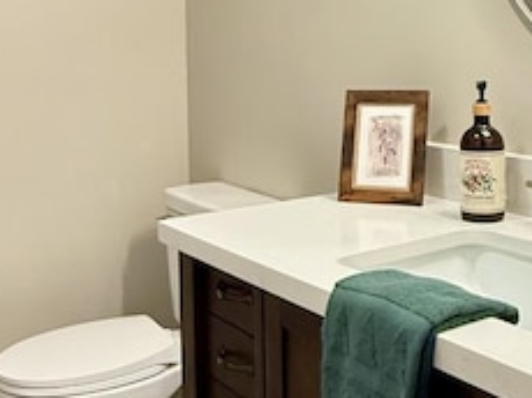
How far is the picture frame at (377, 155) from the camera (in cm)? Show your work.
Edge pixels: (383, 90), (383, 204)
True size ≈ 22.9 cm
Size in pixels = 204 - 90 = 114 px
Focal length ≈ 800 px
Depth = focal length × true size / size in pixels = 800 × 22.9 / 114 = 160.7 cm
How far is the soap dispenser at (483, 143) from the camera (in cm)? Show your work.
Edge pixels: (483, 80), (483, 223)
True size ≈ 24.8 cm
Size in pixels = 223 - 80 = 143 px
Depth = focal length × true size / size in pixels = 800 × 24.8 / 143 = 138.7 cm
